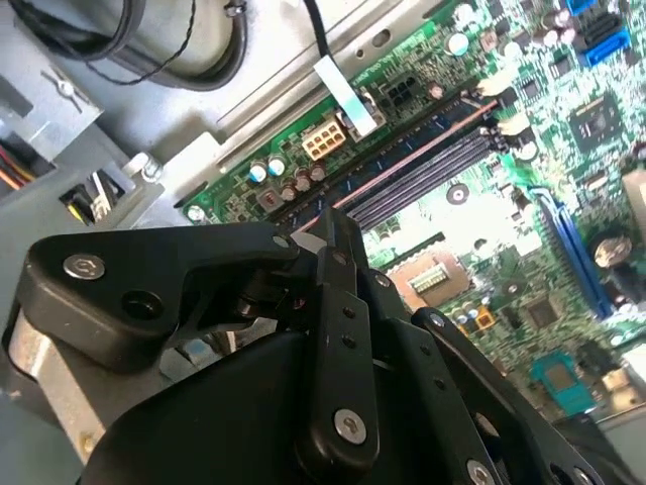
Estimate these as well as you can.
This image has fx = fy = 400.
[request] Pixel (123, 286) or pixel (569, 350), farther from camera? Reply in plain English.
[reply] When pixel (123, 286) and pixel (569, 350) are compared by camera distance, the farther is pixel (569, 350).
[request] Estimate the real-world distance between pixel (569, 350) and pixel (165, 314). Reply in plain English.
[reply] A straight line from pixel (569, 350) to pixel (165, 314) would be 28.2 cm long.
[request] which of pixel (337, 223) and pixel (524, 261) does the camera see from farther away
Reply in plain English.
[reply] Of pixel (337, 223) and pixel (524, 261), the one with the larger depth is pixel (524, 261).
